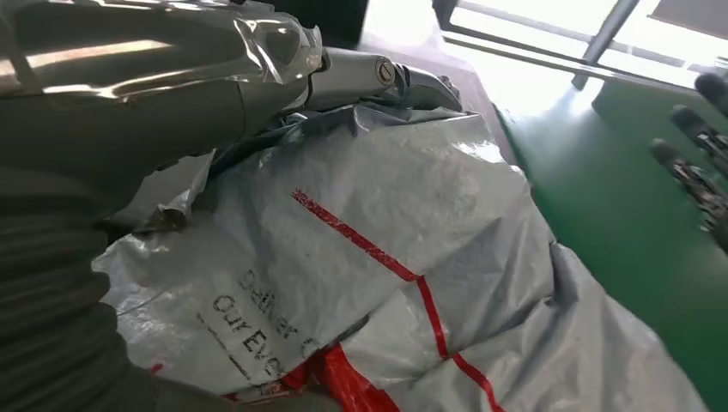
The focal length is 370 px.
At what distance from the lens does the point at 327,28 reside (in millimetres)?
388
